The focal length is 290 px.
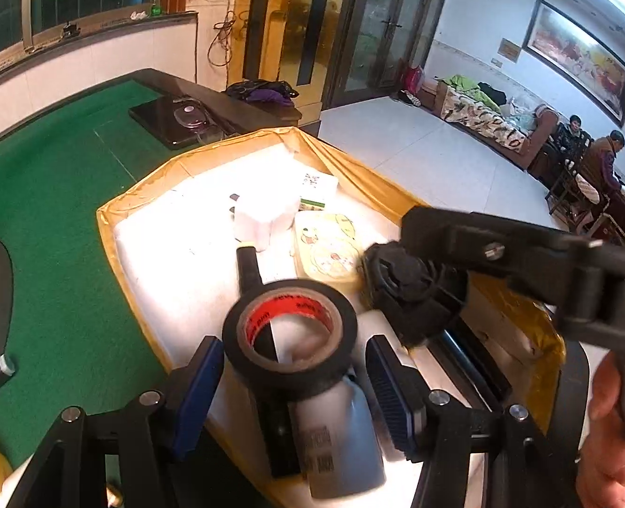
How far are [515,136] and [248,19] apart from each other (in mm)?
3310

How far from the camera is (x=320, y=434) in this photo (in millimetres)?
102

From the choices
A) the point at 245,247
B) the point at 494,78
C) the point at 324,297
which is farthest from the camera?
the point at 494,78

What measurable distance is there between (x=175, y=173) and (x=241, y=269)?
9.2cm

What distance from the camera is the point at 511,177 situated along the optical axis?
2656mm

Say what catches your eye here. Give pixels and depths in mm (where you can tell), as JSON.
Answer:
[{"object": "green counter", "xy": [73, 238], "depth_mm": 181}, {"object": "yellow printed packet", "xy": [327, 248], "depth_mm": 196}, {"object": "black handle", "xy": [249, 267], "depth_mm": 179}, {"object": "black tape roll", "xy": [289, 333]}, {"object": "white foam box", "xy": [143, 248], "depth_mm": 175}, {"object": "white bottle", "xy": [341, 446], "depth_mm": 99}]

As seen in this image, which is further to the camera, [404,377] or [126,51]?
[126,51]

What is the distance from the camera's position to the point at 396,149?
2.208 meters

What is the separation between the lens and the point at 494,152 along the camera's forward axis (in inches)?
118.16

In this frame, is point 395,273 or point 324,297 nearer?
point 324,297

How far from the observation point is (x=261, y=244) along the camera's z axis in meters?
0.195

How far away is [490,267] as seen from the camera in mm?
82

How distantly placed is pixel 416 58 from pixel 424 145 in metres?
1.985

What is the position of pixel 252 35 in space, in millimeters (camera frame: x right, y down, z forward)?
(-281, -1128, 1156)

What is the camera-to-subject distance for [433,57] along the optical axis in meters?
3.400

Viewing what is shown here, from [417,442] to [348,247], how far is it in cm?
14.8

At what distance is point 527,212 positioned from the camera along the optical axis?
2.197 metres

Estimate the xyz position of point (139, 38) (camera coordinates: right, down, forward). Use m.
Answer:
(-0.715, -0.942, 0.819)
